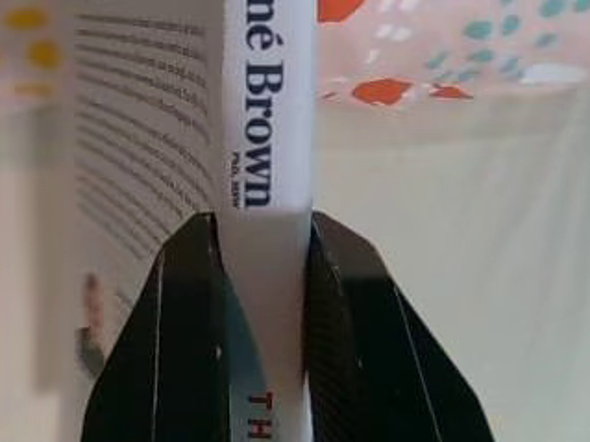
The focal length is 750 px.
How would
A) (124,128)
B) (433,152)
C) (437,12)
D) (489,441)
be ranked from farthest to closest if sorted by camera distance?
1. (433,152)
2. (437,12)
3. (124,128)
4. (489,441)

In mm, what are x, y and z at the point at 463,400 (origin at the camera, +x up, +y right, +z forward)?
(-17, 16, 79)

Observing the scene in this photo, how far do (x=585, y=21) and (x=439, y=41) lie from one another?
10.5cm

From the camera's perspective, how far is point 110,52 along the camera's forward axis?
0.545 feet

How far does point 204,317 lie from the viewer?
0.083m

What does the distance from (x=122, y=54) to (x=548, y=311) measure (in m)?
0.447

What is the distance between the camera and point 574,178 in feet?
1.854

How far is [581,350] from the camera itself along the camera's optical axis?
0.578 meters

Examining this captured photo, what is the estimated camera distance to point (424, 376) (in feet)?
0.261

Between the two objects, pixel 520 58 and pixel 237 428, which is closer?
pixel 237 428

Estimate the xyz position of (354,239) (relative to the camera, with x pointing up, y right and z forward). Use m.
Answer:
(-0.002, 0.007, 0.098)

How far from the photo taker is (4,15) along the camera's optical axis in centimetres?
20.8

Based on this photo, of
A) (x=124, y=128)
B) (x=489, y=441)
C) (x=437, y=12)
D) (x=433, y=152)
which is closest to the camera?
(x=489, y=441)

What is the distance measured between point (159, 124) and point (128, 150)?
23 millimetres

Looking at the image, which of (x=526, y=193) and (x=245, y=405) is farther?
(x=526, y=193)

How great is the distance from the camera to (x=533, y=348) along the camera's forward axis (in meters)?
0.529

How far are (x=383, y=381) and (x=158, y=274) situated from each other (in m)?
0.029

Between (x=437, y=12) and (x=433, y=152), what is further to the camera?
(x=433, y=152)

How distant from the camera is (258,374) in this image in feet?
0.333

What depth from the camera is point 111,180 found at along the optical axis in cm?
17.9

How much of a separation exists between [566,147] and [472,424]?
1.690 ft

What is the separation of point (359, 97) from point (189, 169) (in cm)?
24.5

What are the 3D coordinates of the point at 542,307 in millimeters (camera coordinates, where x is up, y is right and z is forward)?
(-57, 165, 537)
